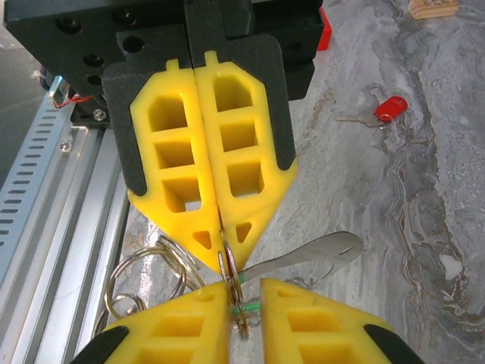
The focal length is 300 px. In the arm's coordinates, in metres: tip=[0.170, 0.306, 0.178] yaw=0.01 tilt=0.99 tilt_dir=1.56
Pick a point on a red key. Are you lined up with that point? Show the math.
Red key: pixel (388, 108)
Spot straight below the gripper: (242, 334)
Gap right in the picture ≈ 0.171 m
Gap up in the picture ≈ 0.227 m
Picture right, in the arm's axes = (cos(yaw), sin(yaw)) = (cos(0.01), sin(0.01)) = (1.000, 0.010)
Picture up, in the arm's axes = (-sin(yaw), cos(yaw)) = (-0.010, 1.000)
Move = gap right · picture right + gap up · picture up = 0.171 · (1.000, 0.010) + 0.227 · (-0.010, 1.000) = (0.169, 0.229) m
Goal = tip + move = (0.170, 0.306) + (0.169, 0.229) = (0.339, 0.535) m
Length of the move = √(0.169² + 0.229²) = 0.285 m
Lined up (within 0.02 m)? 0.285 ≥ 0.02, so no
